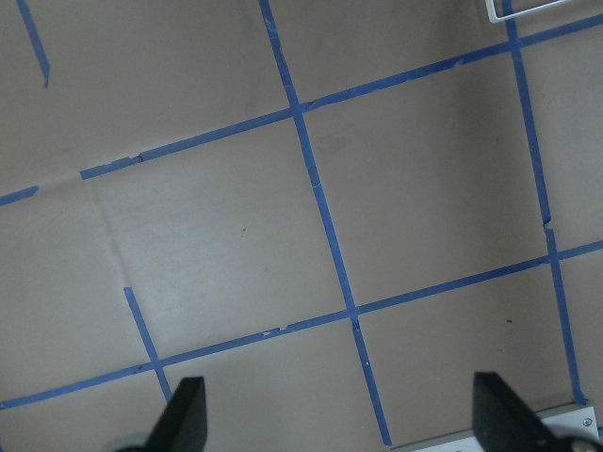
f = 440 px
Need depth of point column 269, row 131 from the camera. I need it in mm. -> 477 mm from the camera.
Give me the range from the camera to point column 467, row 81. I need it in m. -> 0.463 m from the camera.
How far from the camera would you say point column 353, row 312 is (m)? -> Approximately 0.517 m.
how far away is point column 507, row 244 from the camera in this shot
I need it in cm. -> 49.8 cm or so.
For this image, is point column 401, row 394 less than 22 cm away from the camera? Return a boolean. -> False
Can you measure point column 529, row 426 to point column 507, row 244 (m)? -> Straight line: 0.426 m.
